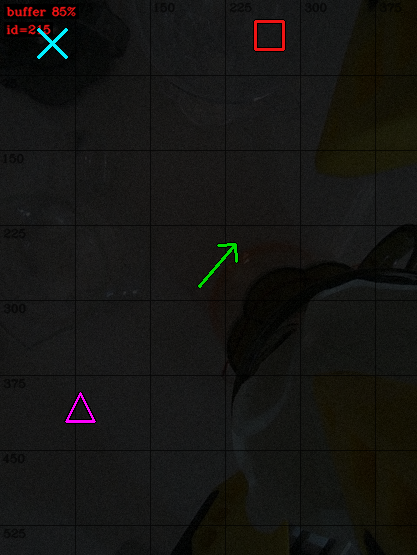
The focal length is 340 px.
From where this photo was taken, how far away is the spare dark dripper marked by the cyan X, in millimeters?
180 millimetres
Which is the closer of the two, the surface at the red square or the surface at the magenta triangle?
The surface at the red square
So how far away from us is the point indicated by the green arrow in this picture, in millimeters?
281 millimetres
